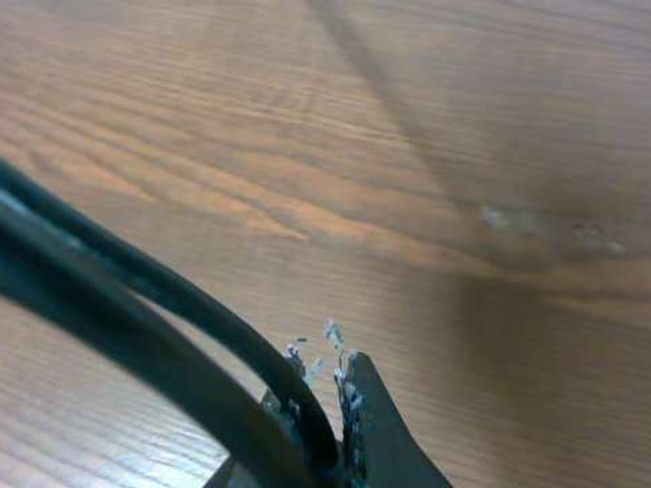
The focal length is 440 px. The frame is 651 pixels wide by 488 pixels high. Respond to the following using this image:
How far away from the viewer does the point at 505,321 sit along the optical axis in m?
0.25

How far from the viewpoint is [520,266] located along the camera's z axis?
0.26 metres

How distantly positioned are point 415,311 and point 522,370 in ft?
0.21

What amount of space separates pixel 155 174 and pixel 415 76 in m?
0.19

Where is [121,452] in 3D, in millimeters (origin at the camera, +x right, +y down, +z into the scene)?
(-111, 113, 237)

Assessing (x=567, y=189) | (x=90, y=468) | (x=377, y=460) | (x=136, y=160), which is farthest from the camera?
(x=136, y=160)

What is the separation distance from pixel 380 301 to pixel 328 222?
5.8 cm

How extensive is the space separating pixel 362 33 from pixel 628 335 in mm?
263

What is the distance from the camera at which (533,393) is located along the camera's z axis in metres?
0.24

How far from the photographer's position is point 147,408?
0.24 meters

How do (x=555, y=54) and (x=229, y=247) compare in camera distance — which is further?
(x=555, y=54)

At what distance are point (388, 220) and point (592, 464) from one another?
166 millimetres

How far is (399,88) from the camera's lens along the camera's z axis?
30.7cm

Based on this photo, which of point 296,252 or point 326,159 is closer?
point 296,252

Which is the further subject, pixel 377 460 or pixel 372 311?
pixel 372 311

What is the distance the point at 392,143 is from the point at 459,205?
2.37 inches

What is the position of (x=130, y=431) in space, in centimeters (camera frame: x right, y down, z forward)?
(-10.7, 10.4, 24.0)

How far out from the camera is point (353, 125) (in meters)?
0.30

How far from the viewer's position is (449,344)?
247 millimetres

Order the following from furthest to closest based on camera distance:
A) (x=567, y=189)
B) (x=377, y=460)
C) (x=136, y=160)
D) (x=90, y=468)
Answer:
(x=136, y=160) → (x=567, y=189) → (x=90, y=468) → (x=377, y=460)

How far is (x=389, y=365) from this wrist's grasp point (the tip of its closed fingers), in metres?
0.16

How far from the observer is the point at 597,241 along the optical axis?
26.2 centimetres

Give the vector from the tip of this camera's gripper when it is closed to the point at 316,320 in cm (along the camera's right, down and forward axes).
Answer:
(-0.3, 1.0, 16.0)

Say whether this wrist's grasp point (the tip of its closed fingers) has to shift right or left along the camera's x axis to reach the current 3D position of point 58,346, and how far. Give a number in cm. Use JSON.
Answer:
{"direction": "left", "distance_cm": 15.7}

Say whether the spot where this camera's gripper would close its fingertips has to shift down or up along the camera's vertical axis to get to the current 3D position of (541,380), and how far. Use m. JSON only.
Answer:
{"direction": "down", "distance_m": 0.039}

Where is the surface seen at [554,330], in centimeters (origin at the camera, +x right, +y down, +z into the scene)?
(12.7, 4.8, 24.6)

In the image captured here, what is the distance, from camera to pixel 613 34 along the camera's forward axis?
313 mm
